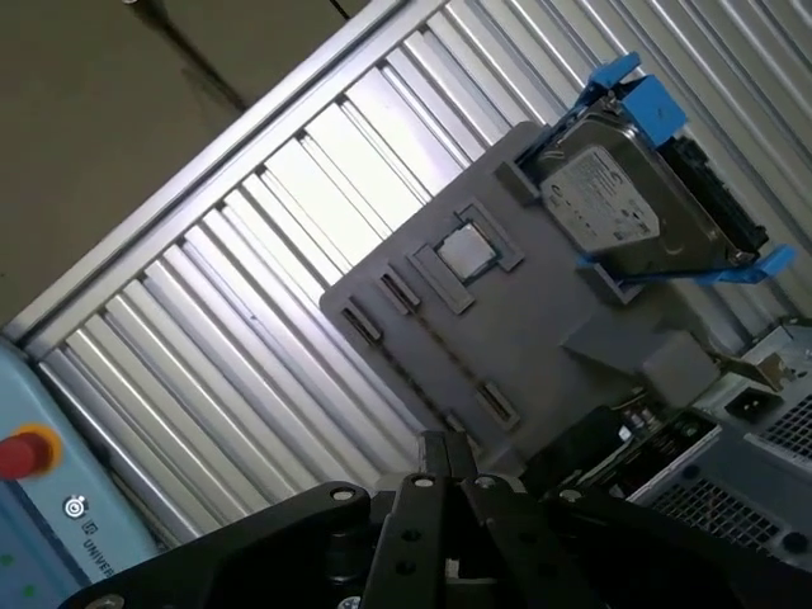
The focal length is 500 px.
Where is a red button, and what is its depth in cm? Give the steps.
Location: (27, 456)
Endpoints: (26, 433), (26, 476)
Apparent size = 476 − 433 = 43 px
Physical size ≈ 2.8 cm
Distance from the camera = focal length × physical size / apparent size = 500 × 2.8 / 43 = 32.6 cm
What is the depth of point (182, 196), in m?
0.37
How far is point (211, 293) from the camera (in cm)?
37.3
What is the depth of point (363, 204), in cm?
37.0
